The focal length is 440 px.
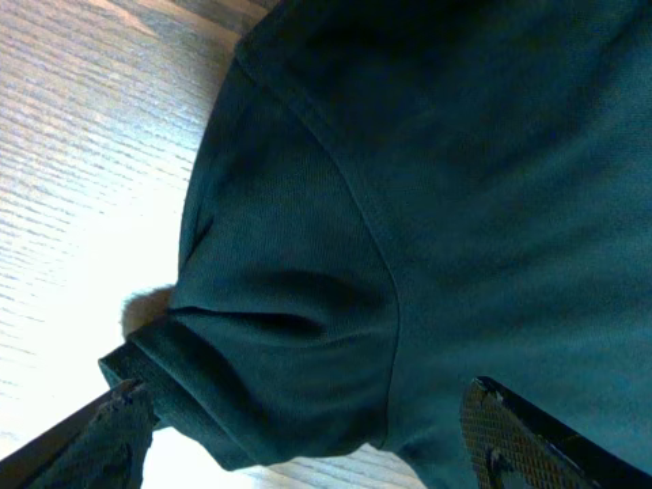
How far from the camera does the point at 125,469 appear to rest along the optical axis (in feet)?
0.277

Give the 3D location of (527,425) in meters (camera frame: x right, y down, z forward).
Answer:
(0.033, 0.030, 0.074)

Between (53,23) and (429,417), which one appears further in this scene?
(429,417)

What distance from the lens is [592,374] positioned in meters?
0.229

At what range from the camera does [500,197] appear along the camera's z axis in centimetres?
18.9

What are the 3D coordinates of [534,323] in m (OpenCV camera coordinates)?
(0.098, 0.037, 0.211)

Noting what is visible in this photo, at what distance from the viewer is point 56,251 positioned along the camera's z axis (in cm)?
16.9

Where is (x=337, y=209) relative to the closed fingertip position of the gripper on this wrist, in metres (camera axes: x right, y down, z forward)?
(0.009, -0.048, 0.084)

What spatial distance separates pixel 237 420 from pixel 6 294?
4.30 inches

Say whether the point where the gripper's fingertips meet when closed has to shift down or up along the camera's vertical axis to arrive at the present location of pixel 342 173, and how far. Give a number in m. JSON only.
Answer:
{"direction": "up", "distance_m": 0.062}

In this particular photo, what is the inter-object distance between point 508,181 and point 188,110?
13.1 centimetres

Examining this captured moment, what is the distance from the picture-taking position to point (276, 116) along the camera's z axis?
16.4cm

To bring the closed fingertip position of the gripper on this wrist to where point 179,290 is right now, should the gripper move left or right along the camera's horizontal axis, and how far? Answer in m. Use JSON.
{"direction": "left", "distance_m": 0.054}

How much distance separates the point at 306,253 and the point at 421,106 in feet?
0.240

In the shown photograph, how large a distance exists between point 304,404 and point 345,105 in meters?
0.134

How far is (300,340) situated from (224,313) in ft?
0.113

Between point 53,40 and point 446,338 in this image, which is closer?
point 53,40

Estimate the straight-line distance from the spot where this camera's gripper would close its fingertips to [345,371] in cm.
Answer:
11.4

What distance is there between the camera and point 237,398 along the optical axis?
19.4 centimetres

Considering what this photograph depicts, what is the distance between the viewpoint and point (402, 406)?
22.1 centimetres

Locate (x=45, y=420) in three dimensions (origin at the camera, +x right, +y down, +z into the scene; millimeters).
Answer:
(-129, 81, 196)

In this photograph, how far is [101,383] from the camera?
0.192 metres

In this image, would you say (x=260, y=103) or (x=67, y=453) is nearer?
(x=67, y=453)

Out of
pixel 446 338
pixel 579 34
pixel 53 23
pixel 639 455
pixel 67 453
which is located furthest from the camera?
pixel 639 455

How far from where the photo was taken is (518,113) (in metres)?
0.177

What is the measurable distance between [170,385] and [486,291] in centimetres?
14.4

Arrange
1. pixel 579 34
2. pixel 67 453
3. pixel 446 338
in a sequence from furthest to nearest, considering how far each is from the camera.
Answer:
pixel 446 338 > pixel 579 34 > pixel 67 453
